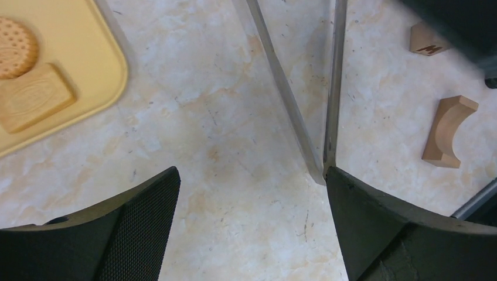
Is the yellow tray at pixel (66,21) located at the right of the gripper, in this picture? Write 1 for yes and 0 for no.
0
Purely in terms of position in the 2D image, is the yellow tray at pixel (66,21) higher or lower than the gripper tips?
higher
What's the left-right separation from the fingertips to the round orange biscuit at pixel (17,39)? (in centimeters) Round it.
18 left
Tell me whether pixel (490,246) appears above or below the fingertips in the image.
below
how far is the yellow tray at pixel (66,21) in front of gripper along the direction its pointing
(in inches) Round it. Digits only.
5
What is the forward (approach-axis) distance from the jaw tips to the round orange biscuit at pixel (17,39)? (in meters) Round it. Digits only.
0.10
